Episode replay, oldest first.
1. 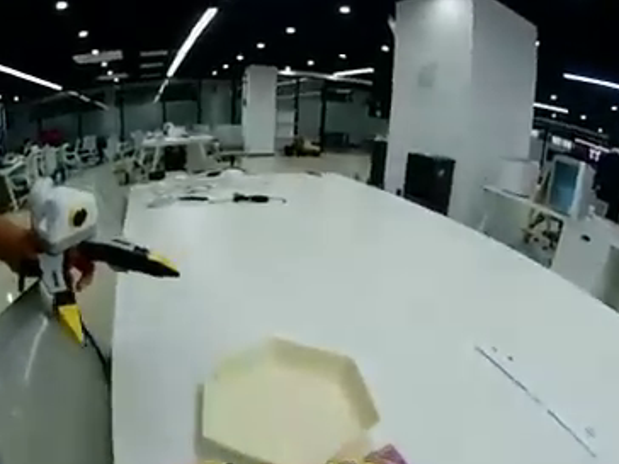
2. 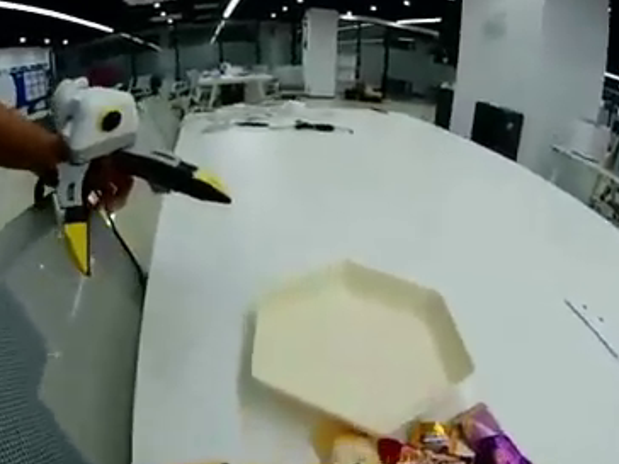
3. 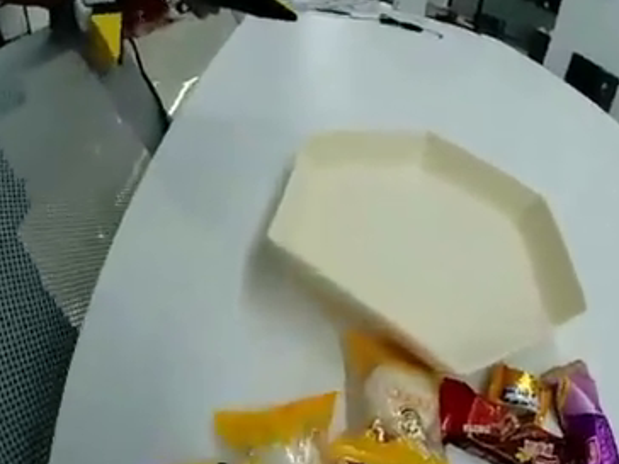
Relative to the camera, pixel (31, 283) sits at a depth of 0.177m.
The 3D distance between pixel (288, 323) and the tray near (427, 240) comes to 0.115m.
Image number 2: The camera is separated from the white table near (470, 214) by 0.682m.
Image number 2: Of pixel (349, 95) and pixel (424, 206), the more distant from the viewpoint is pixel (349, 95).
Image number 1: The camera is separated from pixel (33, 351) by 0.325m.
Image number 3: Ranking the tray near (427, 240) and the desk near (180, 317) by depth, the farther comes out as the tray.
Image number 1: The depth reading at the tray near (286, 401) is 0.411m.
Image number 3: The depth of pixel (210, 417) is 0.143m.
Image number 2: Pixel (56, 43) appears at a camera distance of 5.141m.
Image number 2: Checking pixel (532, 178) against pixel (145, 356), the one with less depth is pixel (145, 356).
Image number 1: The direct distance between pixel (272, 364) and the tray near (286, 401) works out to 0.072m.
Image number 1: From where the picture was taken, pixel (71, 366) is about 0.386m away.
